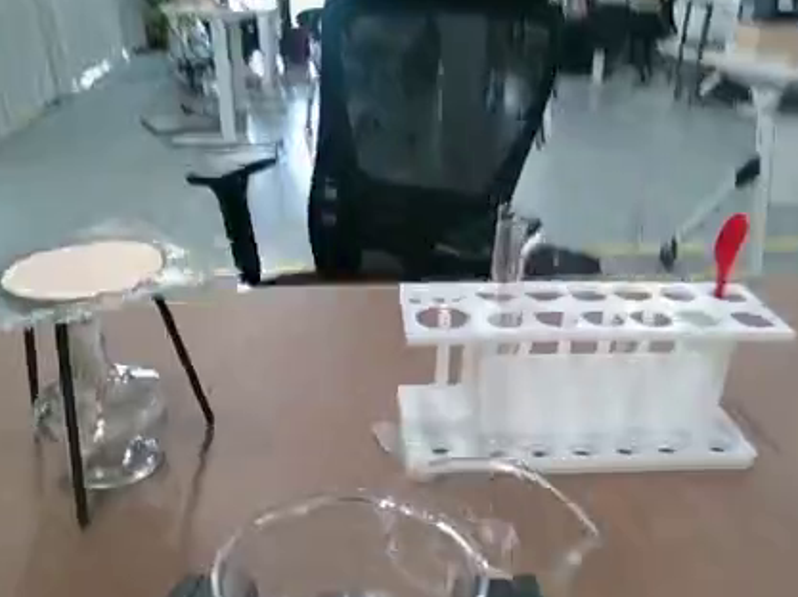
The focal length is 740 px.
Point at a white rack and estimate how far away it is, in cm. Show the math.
Location: (561, 375)
Endpoints: (596, 282), (596, 471)
Span in pixels = 471 - 282 = 189 px
True span ≈ 11.7 cm
Depth = focal length × true span / span in pixels = 740 × 11.7 / 189 = 45.8 cm
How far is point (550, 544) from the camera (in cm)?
40.3
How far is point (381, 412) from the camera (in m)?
0.52
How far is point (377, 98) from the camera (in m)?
1.44
